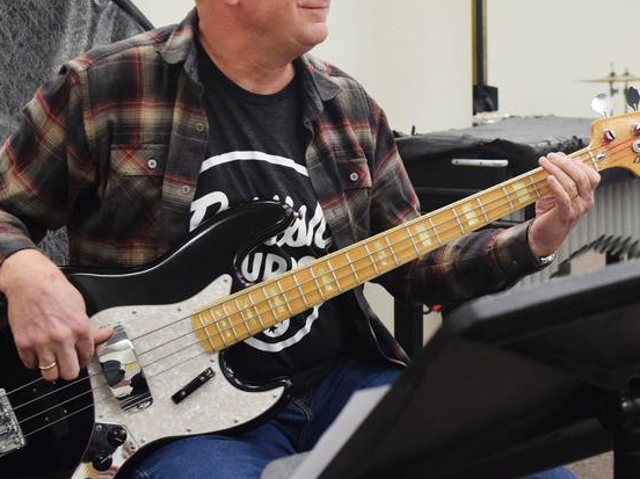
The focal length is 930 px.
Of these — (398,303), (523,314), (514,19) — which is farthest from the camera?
(514,19)

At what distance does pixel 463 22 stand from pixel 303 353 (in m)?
1.70

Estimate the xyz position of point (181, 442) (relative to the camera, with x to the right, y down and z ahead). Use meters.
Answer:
(-0.21, 0.31, 1.45)

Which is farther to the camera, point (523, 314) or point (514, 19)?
point (514, 19)

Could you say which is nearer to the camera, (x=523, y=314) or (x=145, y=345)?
(x=523, y=314)

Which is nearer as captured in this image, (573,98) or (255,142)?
(255,142)

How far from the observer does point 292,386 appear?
1598 mm

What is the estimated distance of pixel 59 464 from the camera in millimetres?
1410

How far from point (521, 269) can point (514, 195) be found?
0.44 ft

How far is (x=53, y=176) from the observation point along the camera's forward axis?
61.9 inches

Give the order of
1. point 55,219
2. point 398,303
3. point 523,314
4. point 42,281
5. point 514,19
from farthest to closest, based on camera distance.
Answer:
point 514,19, point 398,303, point 55,219, point 42,281, point 523,314

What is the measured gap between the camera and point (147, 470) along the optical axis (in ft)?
4.67

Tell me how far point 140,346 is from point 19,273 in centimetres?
22

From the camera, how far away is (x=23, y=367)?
1.42 meters

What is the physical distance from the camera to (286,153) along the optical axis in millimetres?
1682

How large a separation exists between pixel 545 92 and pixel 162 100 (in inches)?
291

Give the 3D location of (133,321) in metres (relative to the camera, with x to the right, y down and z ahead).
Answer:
(-0.29, 0.13, 1.46)

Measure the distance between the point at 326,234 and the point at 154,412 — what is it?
0.45 m

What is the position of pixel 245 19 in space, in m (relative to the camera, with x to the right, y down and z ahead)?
(-0.13, -0.39, 1.65)

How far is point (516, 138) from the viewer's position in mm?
2318

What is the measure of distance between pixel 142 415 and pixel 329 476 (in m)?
0.67

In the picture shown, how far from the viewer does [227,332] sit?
1.50 m

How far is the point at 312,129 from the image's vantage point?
67.1 inches
